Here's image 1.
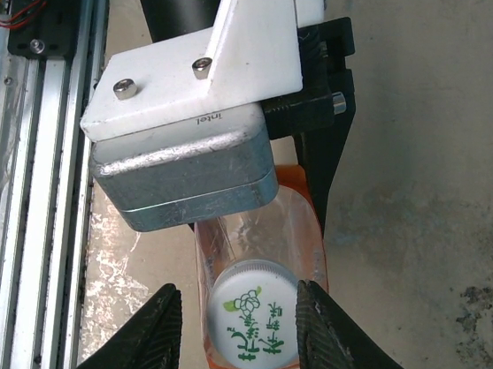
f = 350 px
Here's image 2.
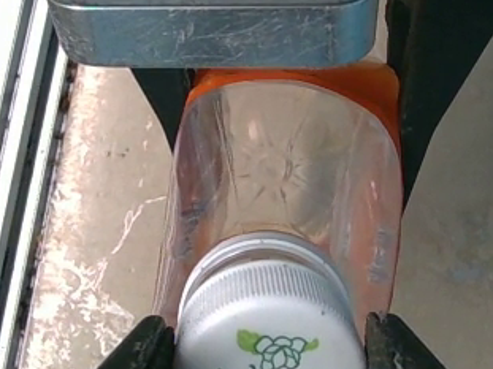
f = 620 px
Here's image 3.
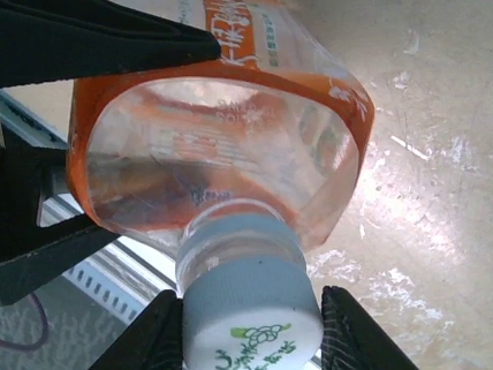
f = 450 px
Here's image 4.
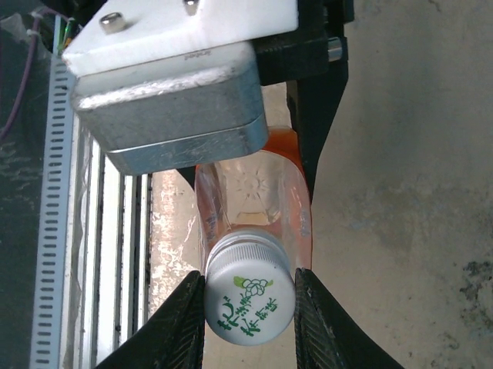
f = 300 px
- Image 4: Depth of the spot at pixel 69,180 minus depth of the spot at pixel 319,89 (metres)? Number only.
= 0.280
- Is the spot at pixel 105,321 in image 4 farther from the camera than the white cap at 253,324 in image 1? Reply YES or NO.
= YES
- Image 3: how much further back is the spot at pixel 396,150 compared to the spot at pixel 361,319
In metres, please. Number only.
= 0.209
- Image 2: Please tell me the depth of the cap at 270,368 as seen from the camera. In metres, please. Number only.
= 0.093
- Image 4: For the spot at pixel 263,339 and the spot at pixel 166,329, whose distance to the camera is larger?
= spot at pixel 263,339
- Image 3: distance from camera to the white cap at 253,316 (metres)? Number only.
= 0.086
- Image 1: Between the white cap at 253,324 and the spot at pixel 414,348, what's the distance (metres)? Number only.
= 0.313
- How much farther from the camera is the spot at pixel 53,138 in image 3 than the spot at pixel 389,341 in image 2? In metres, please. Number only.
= 0.312
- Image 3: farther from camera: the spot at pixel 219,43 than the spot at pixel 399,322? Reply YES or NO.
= NO
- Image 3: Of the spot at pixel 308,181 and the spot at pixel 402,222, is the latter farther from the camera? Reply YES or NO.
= YES
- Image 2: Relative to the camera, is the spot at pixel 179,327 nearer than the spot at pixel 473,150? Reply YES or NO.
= YES
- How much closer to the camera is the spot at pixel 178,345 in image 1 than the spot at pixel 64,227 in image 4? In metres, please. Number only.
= 0.305
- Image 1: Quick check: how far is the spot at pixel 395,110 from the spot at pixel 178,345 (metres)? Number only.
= 0.354
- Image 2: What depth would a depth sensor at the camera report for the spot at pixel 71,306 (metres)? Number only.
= 0.386
